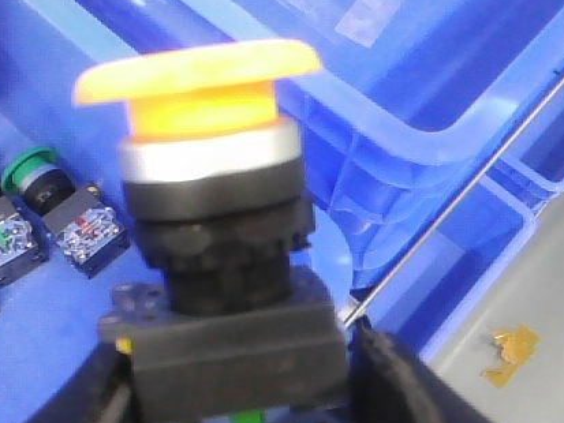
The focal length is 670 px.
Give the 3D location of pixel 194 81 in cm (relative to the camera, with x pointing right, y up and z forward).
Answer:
(-1.2, 1.8, 9.5)

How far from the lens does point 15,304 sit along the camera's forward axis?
1.257 feet

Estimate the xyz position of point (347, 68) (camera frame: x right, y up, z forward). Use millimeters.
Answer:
(48, 105, 501)

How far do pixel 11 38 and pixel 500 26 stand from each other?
36.2 cm

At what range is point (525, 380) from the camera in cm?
97.6

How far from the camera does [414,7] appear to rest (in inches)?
20.91

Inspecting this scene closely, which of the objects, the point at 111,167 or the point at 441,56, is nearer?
the point at 111,167

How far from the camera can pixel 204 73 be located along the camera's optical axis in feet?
0.312

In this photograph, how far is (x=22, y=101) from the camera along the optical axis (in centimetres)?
38.3

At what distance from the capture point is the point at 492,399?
38.41 inches

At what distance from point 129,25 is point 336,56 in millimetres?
184

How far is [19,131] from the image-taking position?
43.0cm

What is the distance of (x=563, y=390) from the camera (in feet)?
3.176

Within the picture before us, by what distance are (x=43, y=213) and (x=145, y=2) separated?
0.136 metres

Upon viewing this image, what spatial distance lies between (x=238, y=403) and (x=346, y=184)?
0.238 m

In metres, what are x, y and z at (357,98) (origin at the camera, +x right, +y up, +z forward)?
(0.031, 0.047, 0.285)

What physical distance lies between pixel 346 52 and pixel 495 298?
0.615 meters

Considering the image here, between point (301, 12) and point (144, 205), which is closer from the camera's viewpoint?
point (144, 205)

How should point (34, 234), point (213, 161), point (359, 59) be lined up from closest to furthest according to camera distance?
point (213, 161) → point (34, 234) → point (359, 59)

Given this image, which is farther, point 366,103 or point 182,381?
point 366,103

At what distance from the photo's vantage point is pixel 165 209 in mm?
98

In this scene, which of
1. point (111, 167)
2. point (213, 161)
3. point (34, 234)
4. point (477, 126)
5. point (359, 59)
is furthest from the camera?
point (359, 59)
